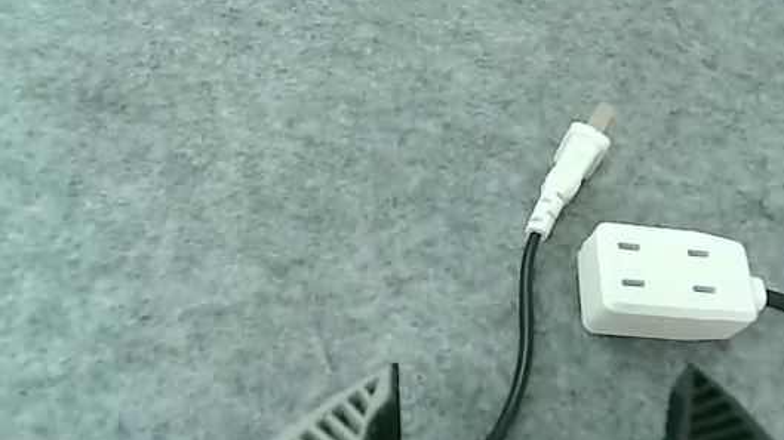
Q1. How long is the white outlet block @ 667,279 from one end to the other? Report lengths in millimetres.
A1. 56 mm

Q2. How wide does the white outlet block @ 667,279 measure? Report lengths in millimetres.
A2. 31 mm

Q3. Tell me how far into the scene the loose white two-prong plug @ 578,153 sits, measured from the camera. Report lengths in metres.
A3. 0.209 m

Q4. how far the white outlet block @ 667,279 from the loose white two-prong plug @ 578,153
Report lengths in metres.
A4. 0.050 m

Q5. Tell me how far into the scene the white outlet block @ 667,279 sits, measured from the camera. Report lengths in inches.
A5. 7.3 in

